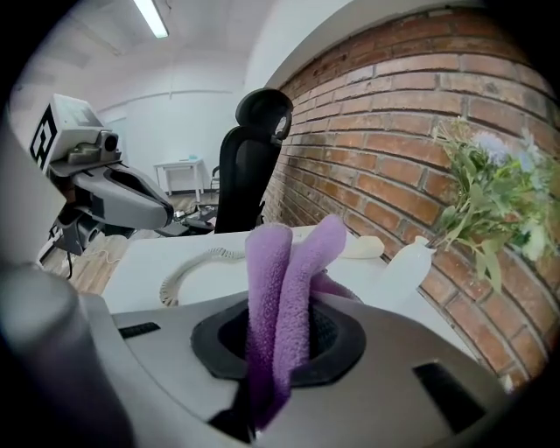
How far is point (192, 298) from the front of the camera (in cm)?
15.8

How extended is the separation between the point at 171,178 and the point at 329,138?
3197mm

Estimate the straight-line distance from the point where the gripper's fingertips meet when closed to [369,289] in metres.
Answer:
0.214

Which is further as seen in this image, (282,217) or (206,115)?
(206,115)

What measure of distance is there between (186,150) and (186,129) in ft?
1.399

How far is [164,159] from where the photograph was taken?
202.4 centimetres

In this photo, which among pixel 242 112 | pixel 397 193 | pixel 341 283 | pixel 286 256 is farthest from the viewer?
pixel 242 112

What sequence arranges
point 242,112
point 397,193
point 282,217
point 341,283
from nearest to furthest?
1. point 341,283
2. point 397,193
3. point 242,112
4. point 282,217

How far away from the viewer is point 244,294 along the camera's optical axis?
3.52 inches

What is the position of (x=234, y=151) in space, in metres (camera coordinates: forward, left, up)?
(0.326, 0.129, 0.195)

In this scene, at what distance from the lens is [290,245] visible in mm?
96

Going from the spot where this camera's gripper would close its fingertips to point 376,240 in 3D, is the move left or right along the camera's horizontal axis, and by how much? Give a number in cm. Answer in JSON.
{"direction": "right", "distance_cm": 23.5}

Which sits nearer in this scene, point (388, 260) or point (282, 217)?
point (388, 260)

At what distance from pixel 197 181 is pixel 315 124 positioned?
2.365m

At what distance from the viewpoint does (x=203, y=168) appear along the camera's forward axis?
242.6 centimetres

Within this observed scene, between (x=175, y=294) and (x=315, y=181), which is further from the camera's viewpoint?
(x=315, y=181)

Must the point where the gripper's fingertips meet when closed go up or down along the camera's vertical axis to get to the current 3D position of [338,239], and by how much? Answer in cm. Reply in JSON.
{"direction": "up", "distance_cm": 4.0}

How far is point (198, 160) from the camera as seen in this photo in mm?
2090

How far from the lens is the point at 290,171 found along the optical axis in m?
0.737

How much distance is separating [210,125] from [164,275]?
304.3cm

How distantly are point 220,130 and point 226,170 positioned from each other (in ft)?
9.008

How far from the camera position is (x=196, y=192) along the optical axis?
7.194 ft

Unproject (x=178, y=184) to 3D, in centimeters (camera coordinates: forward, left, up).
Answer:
(239.4, 225.0, 84.3)

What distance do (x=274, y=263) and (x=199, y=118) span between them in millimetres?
3218

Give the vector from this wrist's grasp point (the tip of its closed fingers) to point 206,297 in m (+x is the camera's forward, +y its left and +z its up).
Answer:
(0.059, 0.105, -0.058)

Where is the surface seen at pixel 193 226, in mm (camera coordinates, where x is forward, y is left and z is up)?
(691, 511, -20)

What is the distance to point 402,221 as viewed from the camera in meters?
0.240
